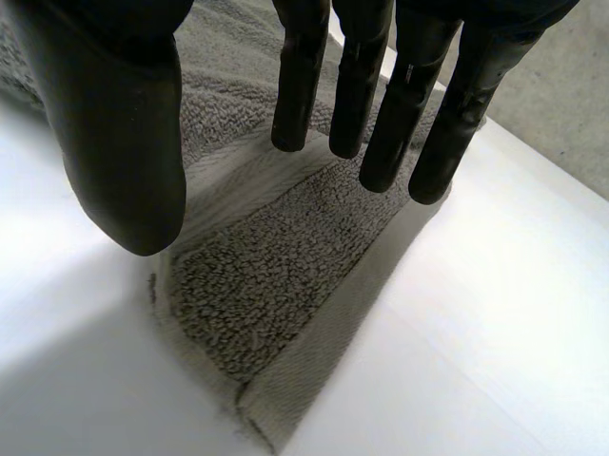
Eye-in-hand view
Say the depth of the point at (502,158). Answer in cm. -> Somewhere near 50.4 cm.
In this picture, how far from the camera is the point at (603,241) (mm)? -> 446 mm from the camera.
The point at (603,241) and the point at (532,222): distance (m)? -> 0.122 m
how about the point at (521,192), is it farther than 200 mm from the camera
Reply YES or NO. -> YES
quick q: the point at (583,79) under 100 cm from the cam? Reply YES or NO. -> YES
